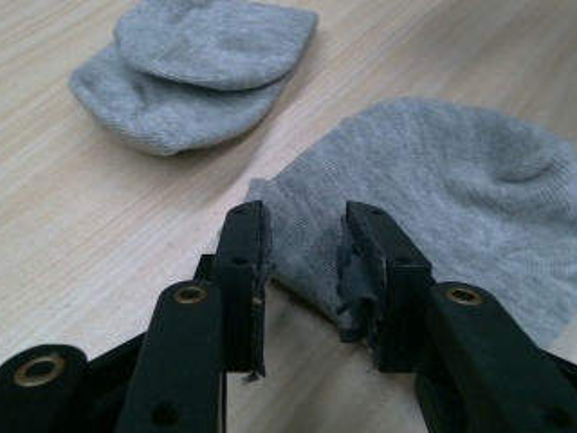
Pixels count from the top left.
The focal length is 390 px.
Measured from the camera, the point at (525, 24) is 17.3 cm away.
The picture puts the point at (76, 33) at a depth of 17.5 cm.
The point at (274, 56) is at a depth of 15.0 cm.
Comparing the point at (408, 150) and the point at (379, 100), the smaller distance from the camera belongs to the point at (408, 150).
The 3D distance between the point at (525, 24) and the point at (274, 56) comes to 11.3 cm.
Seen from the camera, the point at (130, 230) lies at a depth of 12.5 cm.
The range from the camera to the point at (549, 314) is 9.5 cm.
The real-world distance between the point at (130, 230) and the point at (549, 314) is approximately 11.9 cm.
